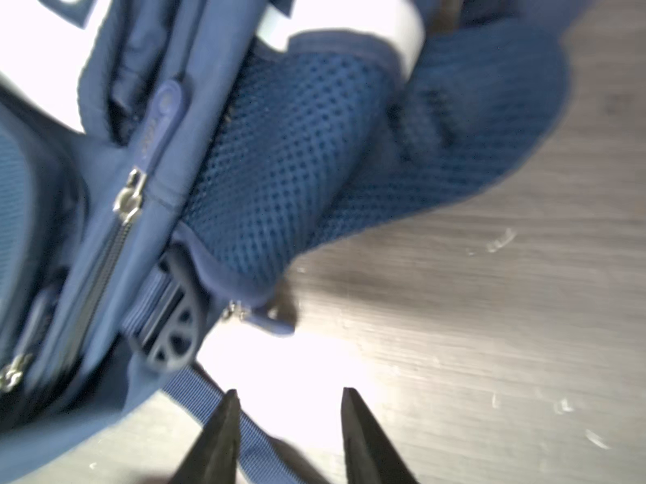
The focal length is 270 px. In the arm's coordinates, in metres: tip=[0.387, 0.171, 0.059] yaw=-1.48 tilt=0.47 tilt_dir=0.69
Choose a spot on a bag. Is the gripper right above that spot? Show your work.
Bag: pixel (94, 242)
Going straight down, the gripper lands at: (318, 342)
Error right in the image ≈ -0.073 m
Error up in the image ≈ 0.051 m
Image right, in the arm's axes = (cos(yaw), sin(yaw)) = (cos(-1.48), sin(-1.48)) = (0.091, -0.996)
Image up, in the arm's axes = (-sin(yaw), cos(yaw)) = (0.996, 0.091)
Move = error right × image right + error up × image up = -0.073 × (0.091, -0.996) + 0.051 × (0.996, 0.091) = (0.044, 0.077) m
Goal = tip + move = (0.387, 0.171) + (0.044, 0.077) = (0.431, 0.248) m
Length of the move = √(0.044² + 0.077²) = 0.089 m
Lined up (within 0.02 m)? 0.089 ≥ 0.02, so no
